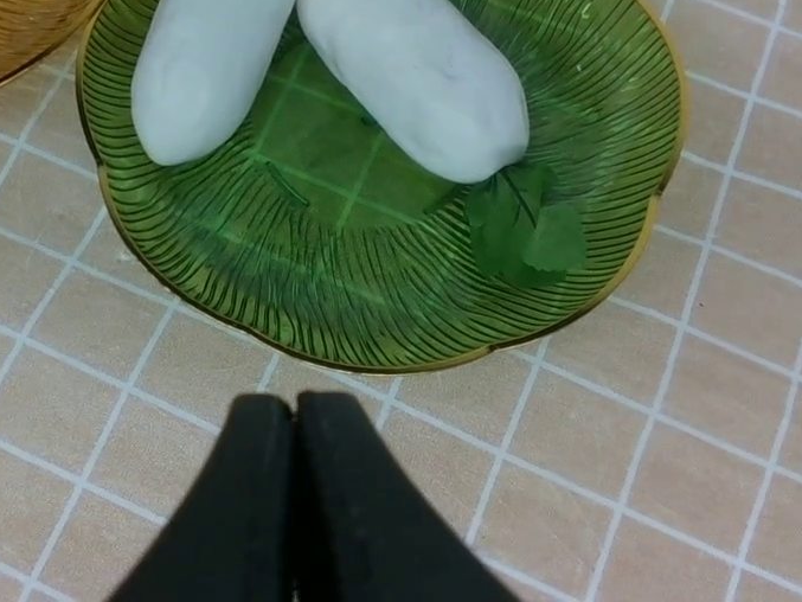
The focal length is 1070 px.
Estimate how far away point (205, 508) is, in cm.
8.9
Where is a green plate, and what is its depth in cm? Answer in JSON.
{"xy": [300, 232], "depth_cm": 46.8}
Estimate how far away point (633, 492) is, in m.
0.426
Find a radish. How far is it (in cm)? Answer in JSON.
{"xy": [401, 46], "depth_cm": 44.5}
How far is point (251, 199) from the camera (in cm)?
47.5
